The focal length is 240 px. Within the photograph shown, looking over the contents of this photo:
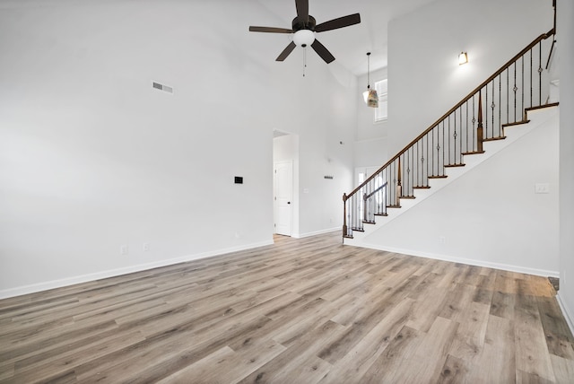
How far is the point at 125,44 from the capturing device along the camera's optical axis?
11.9 ft

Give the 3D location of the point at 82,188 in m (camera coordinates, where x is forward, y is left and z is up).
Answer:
(3.29, 2.76, 0.04)

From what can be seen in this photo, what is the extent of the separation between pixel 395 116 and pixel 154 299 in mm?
6186

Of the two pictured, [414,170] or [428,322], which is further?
[414,170]

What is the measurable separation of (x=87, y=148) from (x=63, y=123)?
15.1 inches

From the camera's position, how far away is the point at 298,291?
2.95m

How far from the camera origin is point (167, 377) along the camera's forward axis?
1568 mm

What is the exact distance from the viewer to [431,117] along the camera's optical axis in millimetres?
5562

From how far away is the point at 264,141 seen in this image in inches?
219

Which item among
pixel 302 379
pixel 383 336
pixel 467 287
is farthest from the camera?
pixel 467 287

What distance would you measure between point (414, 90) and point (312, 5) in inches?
121

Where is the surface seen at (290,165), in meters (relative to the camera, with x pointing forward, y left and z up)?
(6.70, -0.09, 0.73)

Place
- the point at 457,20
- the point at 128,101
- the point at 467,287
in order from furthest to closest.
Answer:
the point at 457,20, the point at 128,101, the point at 467,287

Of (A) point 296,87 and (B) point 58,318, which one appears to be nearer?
(B) point 58,318

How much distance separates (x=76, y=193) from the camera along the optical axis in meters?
3.25

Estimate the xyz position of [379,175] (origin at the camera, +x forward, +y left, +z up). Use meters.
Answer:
(7.24, -2.76, 0.49)

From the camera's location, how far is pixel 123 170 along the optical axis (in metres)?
3.62

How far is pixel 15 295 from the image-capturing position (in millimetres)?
2877

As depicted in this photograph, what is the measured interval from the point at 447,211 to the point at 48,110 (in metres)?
6.15

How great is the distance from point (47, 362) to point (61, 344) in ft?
0.77

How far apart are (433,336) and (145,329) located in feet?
8.07

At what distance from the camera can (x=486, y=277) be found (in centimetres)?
347

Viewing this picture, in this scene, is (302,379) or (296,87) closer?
(302,379)
